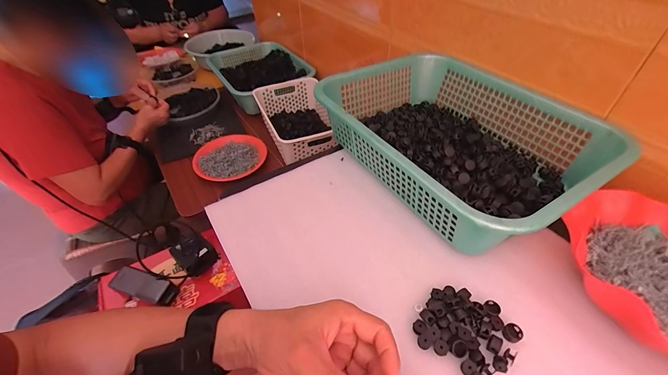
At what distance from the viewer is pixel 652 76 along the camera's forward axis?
0.374 meters

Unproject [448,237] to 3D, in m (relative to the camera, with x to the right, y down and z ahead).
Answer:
(0.142, 0.062, 0.378)

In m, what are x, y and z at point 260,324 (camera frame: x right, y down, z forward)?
(-0.066, 0.124, 0.277)

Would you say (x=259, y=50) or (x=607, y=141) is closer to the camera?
(x=607, y=141)

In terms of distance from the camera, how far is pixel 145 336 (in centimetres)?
30.3

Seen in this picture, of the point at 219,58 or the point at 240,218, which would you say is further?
the point at 219,58

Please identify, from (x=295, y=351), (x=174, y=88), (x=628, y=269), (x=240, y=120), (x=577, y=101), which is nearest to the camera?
(x=295, y=351)

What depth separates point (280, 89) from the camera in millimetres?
999

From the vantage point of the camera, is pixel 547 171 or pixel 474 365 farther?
pixel 547 171

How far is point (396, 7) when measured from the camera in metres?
0.671

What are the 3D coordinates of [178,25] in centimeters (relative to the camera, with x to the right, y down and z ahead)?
(-88.4, -92.3, 173.3)

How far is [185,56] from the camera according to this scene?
1.451m

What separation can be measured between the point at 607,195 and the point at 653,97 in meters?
0.132

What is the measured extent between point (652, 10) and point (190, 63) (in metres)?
1.525

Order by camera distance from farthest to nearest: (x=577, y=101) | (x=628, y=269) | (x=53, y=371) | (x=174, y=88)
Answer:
(x=174, y=88), (x=577, y=101), (x=628, y=269), (x=53, y=371)

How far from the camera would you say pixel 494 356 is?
0.292 meters

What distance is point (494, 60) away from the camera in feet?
1.751

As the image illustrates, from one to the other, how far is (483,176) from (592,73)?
20.8 centimetres

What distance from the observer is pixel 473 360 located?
29.2cm

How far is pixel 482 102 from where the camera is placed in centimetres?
55.8

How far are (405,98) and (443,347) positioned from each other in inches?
19.07

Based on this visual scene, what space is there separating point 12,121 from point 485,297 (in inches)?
38.80

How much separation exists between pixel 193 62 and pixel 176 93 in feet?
1.200
